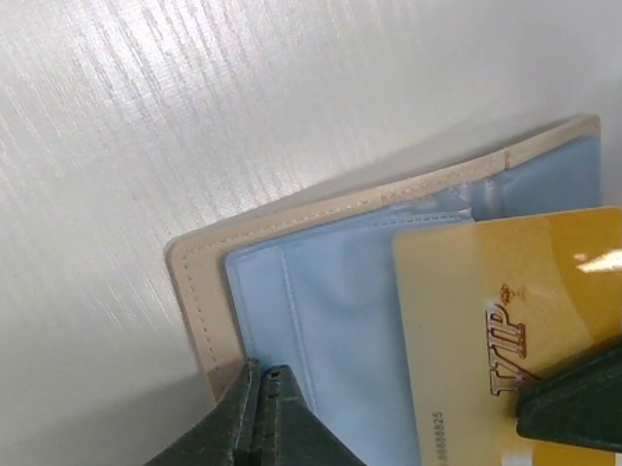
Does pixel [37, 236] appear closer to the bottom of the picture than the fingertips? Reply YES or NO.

NO

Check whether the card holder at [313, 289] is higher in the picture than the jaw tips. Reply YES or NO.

YES

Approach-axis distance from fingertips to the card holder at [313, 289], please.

~19 mm

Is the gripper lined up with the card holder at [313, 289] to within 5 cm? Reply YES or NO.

YES

